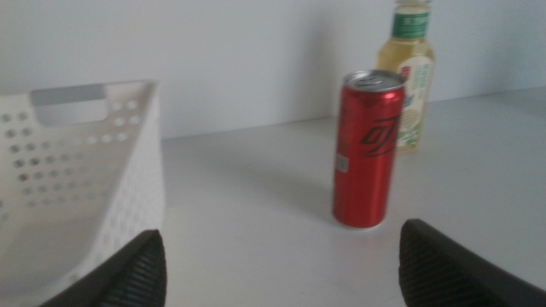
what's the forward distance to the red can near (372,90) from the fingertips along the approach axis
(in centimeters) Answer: The approach depth from the fingertips to the red can near (372,90) is about 21.5 centimeters.
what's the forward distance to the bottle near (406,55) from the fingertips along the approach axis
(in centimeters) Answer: The approach depth from the fingertips to the bottle near (406,55) is about 36.7 centimeters.
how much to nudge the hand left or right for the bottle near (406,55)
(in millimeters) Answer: With respect to the gripper tips, the lateral displacement of the bottle near (406,55) is 154 millimeters right.
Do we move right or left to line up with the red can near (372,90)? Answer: Relative to the end effector, the red can near (372,90) falls on the right.
